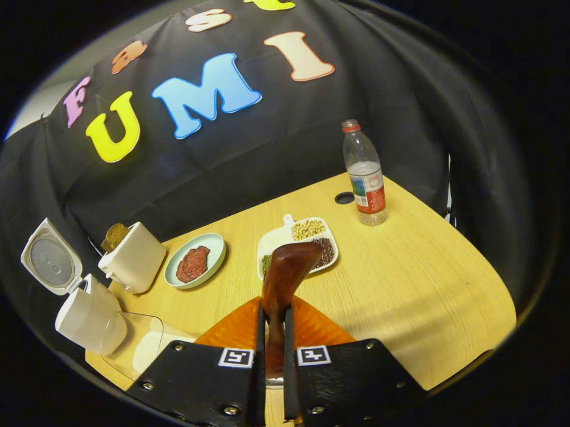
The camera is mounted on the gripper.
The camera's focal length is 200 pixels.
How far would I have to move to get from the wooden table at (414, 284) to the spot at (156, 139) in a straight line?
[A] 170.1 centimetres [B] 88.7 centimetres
B
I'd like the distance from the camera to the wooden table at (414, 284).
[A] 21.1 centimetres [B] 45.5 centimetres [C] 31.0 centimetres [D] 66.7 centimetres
A
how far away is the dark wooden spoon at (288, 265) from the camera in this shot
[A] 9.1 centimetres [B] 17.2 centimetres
A
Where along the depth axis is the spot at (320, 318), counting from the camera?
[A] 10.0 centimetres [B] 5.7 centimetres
A
